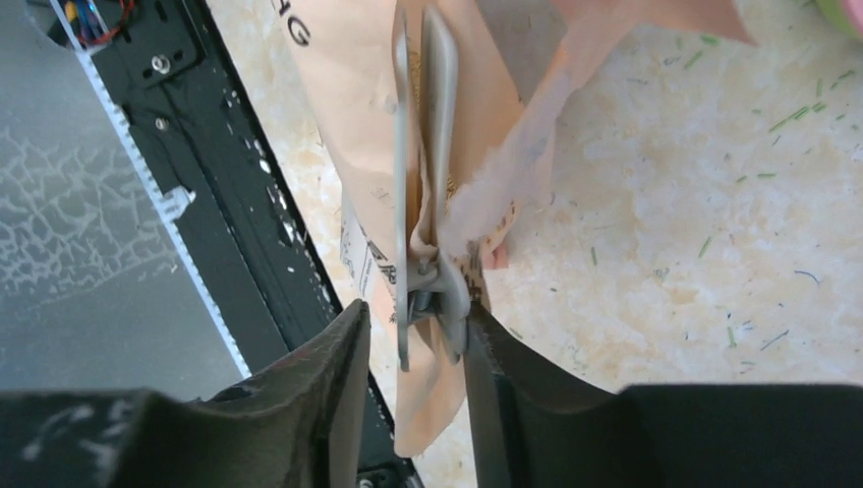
Operator: Q: lateral offset of the white clip located at (429, 282) from the end effector's fingertips.
Robot: 0.003m right
